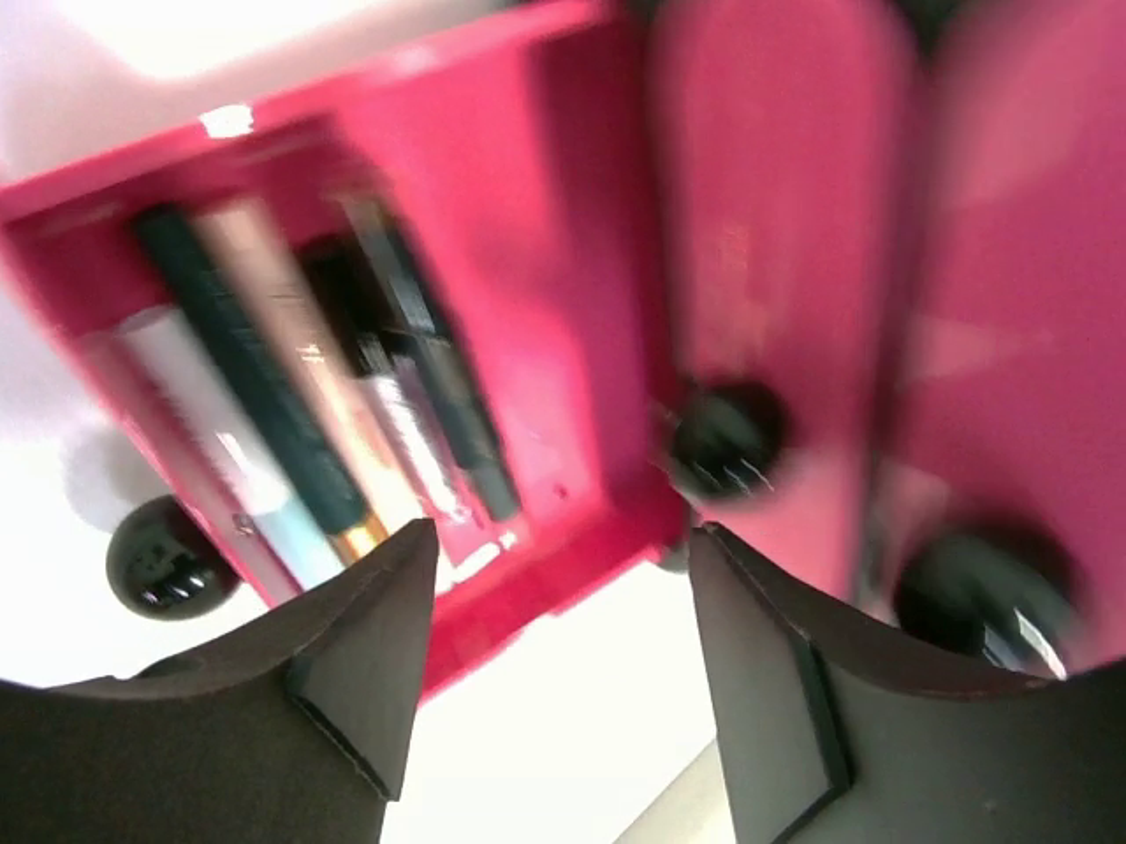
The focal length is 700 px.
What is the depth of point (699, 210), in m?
0.147
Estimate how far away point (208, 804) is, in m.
0.058
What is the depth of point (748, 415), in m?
0.147
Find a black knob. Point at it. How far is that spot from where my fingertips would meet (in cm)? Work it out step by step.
Where the fingertips would meet: at (562, 531), depth ≈ 14.9 cm
Black knob: at (166, 570), depth ≈ 15.3 cm
Ahead = object depth - fingertip depth = 15.3 - 14.9 = 0.4 cm
Right of the fingertips ≈ -8.9 cm
Down from the fingertips ≈ 1.0 cm
Total distance = √(ahead² + right² + down²) = √(0.4² + (-8.9)² + 1.0²) = 9.0 cm
